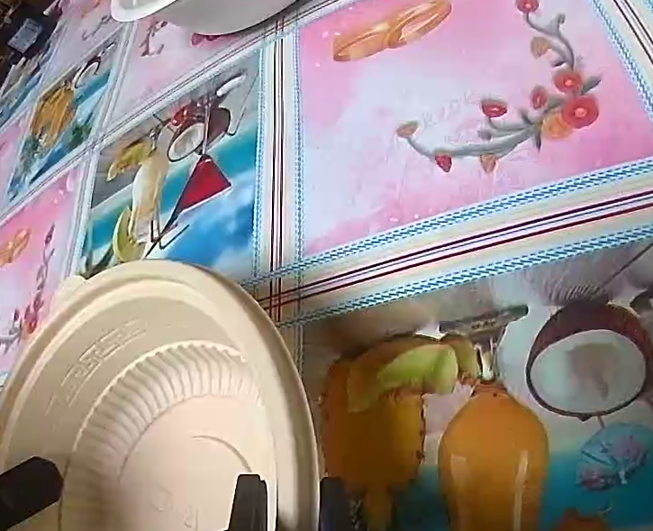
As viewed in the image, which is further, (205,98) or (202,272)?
(205,98)

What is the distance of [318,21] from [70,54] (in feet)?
1.062

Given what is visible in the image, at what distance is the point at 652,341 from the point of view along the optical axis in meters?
0.118

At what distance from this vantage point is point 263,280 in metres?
0.196

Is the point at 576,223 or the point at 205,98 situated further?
the point at 205,98

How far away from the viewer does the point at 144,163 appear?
27.7 cm

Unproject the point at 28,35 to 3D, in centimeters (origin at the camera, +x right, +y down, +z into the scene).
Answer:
(-33.1, -28.0, 53.7)

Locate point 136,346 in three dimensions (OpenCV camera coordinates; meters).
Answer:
(-0.063, 0.026, 0.174)

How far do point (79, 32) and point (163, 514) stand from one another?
48.1 centimetres

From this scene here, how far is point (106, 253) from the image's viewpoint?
265 mm

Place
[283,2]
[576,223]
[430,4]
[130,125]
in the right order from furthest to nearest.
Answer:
[130,125] → [283,2] → [430,4] → [576,223]

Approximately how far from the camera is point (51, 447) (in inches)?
6.89

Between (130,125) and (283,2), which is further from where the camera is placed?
(130,125)

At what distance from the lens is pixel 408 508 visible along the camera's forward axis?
0.435 feet

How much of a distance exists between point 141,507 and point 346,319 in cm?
9.5

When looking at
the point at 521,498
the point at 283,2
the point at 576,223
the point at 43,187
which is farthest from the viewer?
the point at 43,187

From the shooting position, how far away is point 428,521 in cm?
12.8

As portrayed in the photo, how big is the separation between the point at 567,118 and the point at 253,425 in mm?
134

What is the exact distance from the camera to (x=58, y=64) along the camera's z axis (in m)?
0.471

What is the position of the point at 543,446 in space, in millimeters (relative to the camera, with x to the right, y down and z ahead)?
(53, 41, 121)

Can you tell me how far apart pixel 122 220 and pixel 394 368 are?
0.582 ft

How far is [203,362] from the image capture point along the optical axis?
171mm

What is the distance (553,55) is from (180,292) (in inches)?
5.60
